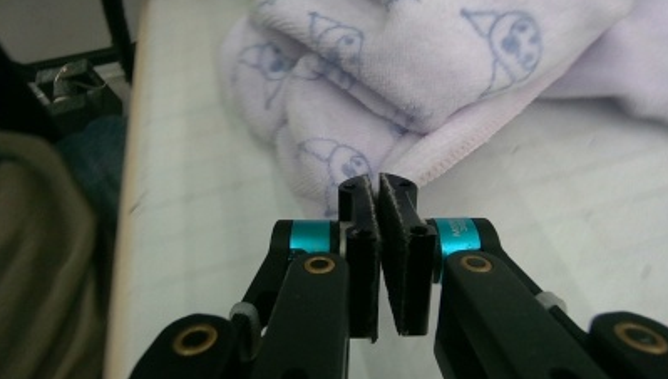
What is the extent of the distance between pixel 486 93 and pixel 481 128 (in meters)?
0.01

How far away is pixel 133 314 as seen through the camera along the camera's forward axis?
5.55 inches

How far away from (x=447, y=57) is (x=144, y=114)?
0.16 metres

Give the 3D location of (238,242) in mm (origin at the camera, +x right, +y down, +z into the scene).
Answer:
(-40, 22, 154)

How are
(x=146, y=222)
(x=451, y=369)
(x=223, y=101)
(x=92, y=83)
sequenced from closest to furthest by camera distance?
(x=451, y=369) < (x=146, y=222) < (x=223, y=101) < (x=92, y=83)

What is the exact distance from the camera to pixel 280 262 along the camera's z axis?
0.08m

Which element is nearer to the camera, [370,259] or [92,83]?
[370,259]

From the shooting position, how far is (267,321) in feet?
0.24

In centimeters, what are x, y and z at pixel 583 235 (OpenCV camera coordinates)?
(9.7, 1.8, 13.9)

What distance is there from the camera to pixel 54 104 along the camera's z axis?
1.02 metres

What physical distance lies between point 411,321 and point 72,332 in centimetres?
23.6

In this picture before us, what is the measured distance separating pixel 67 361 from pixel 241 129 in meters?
0.17

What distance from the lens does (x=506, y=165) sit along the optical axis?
0.527 ft

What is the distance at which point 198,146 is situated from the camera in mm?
186

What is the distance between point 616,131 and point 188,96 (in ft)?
0.72

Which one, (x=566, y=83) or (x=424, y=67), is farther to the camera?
(x=566, y=83)

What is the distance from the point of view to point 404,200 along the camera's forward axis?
0.293ft

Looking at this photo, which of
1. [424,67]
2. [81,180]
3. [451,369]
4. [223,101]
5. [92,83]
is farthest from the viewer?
[92,83]

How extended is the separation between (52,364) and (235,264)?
155 mm

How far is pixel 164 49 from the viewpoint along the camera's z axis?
0.24 m

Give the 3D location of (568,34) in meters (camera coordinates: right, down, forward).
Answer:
(0.096, -0.063, 0.148)

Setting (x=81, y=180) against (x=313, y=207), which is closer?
(x=313, y=207)

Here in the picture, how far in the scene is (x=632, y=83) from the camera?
0.17 meters
